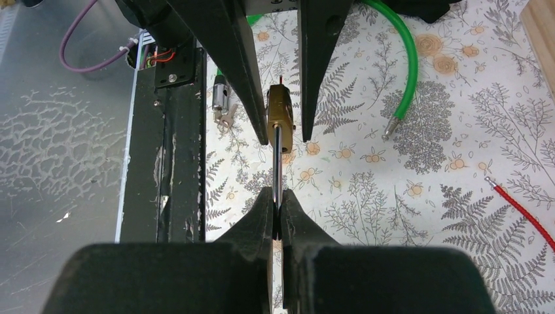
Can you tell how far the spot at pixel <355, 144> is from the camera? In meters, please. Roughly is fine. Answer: approx. 0.37 meters
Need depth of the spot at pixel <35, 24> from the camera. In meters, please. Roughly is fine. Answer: approx. 0.62 meters
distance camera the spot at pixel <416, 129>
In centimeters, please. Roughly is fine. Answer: approx. 36 centimeters
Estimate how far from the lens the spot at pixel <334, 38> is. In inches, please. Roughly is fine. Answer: approx. 5 inches
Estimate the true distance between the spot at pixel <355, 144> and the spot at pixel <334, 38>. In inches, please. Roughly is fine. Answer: approx. 10 inches
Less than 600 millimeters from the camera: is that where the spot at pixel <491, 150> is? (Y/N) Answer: Y
